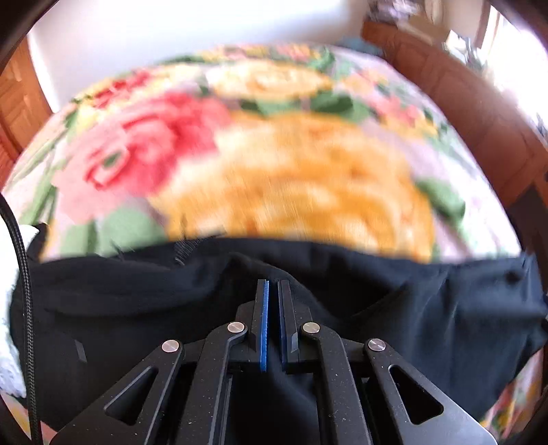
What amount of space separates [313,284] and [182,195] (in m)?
0.172

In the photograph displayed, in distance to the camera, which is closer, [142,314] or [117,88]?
[142,314]

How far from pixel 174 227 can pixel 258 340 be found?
171 millimetres

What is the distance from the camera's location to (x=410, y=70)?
778 mm

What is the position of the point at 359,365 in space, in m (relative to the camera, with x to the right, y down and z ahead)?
(0.032, 0.050, 0.061)

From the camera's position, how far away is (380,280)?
172mm

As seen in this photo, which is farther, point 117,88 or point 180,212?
point 117,88

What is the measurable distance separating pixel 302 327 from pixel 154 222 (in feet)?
0.651

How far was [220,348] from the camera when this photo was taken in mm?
64

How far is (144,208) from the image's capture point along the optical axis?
8.51 inches

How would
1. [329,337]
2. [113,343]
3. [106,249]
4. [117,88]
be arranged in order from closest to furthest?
[329,337] → [113,343] → [106,249] → [117,88]

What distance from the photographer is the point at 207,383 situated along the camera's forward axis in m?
0.048

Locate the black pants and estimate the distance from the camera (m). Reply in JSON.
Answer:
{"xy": [428, 325], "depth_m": 0.156}

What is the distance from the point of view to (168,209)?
0.217 meters

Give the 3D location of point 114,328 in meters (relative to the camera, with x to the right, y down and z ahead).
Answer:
(-0.142, 0.090, 0.135)

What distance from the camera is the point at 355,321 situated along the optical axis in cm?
15.8

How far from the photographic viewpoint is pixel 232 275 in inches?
6.68

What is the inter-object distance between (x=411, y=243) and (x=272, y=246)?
0.538 feet
